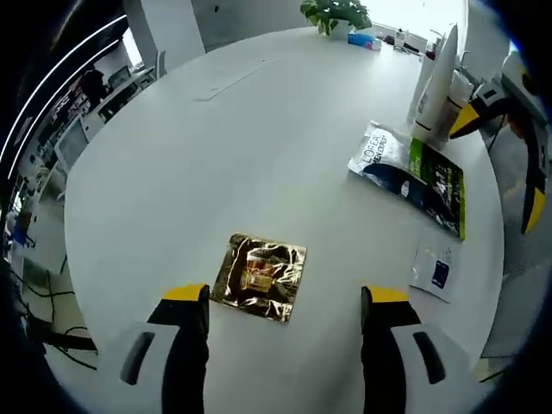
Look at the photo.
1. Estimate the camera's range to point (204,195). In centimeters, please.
18.0 cm
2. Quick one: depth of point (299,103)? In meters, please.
0.247 m
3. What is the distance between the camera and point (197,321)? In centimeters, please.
7.3 cm
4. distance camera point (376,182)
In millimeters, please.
161 mm
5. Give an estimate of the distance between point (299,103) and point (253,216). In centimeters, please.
19.4 cm
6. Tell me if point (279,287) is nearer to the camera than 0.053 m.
No
